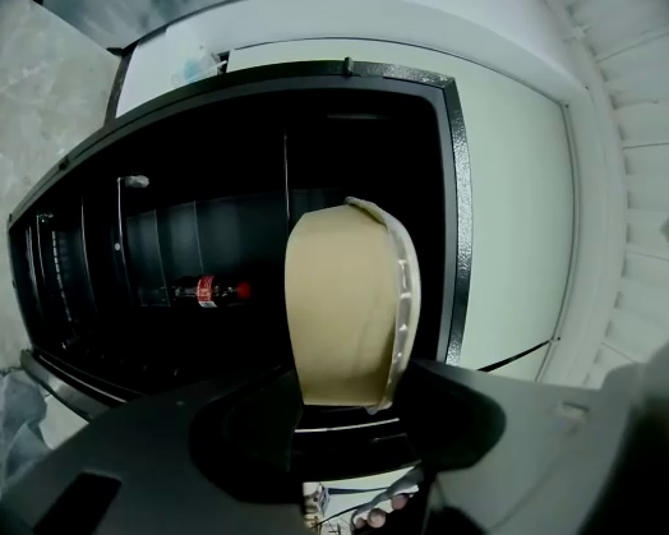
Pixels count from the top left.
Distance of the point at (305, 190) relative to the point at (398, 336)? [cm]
42.7 centimeters.
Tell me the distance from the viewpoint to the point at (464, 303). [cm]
17.2 centimeters.
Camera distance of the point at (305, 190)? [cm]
43.4 centimeters.
